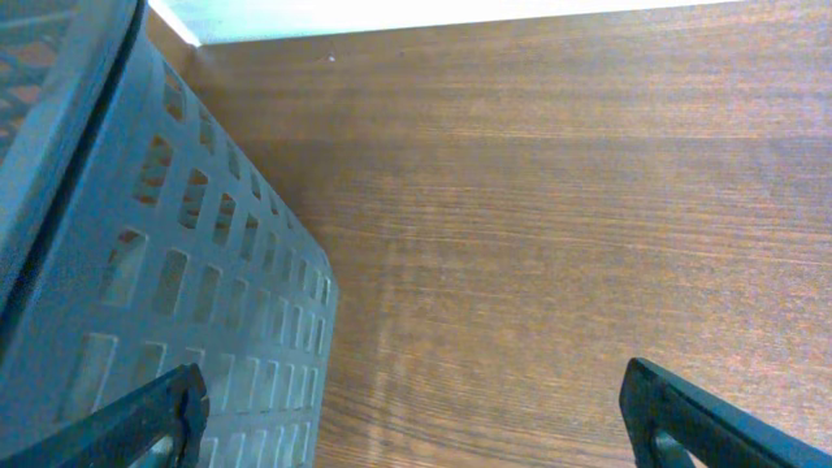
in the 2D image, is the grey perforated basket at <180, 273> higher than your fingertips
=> yes
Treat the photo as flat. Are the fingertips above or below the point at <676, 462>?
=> above
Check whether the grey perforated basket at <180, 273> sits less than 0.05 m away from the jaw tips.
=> no
